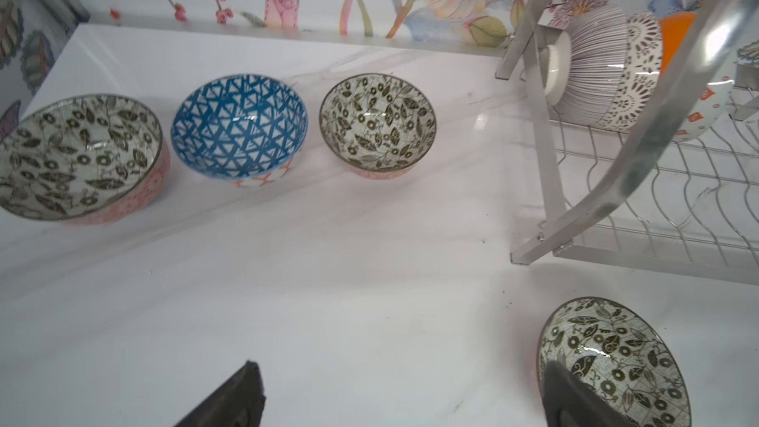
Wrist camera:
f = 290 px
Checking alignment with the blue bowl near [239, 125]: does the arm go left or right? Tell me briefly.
I'm going with left.
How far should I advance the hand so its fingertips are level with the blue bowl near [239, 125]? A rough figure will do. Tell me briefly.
26 cm in the pointing direction.
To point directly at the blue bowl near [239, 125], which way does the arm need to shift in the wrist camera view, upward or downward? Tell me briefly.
Up from the camera's view.
